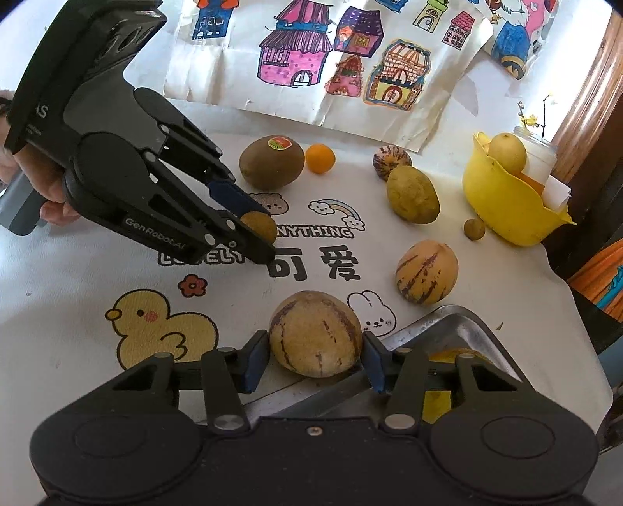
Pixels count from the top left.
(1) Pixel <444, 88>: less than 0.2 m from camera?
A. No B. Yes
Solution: A.
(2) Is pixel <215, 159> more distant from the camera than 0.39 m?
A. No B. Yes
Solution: A.
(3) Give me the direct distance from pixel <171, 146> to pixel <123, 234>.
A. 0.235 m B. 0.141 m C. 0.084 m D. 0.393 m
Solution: C.
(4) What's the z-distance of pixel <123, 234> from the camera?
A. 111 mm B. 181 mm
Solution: A.
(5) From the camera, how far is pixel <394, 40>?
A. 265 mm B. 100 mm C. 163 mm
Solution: A.
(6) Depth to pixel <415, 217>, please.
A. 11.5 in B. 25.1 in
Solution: A.
